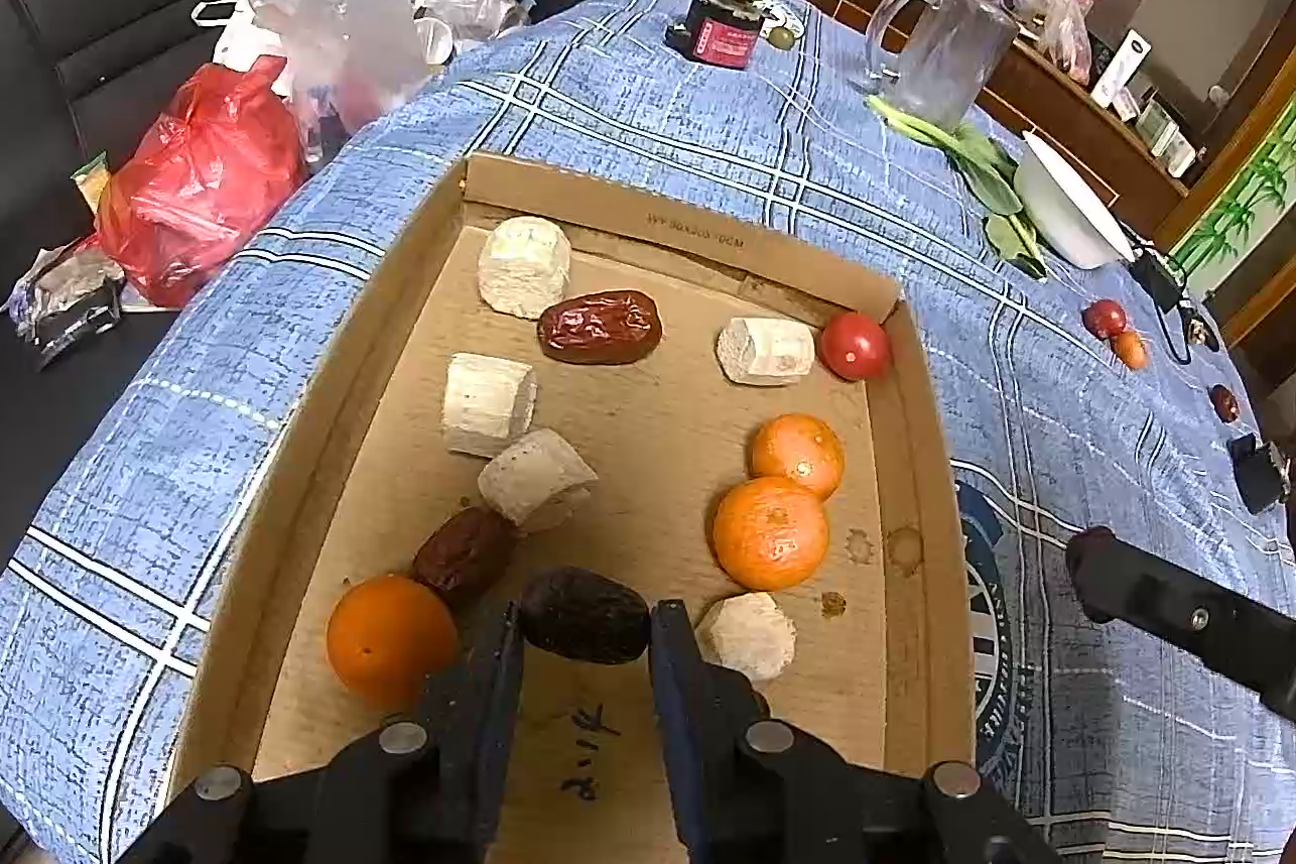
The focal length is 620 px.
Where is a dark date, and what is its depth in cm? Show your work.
Location: (585, 615)
Opposite edges: (571, 660), (601, 574)
Size in pixels = √((601 − 571)² + (660 − 574)²) = 91 px
Real size ≈ 1.9 cm
Depth = focal length × real size ÷ size in pixels = 620 × 1.9 ÷ 91 = 12.9 cm
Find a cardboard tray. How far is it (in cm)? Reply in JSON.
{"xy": [925, 423], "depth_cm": 21.7}
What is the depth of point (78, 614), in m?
0.138
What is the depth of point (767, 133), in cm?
31.3
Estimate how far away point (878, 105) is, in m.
0.428
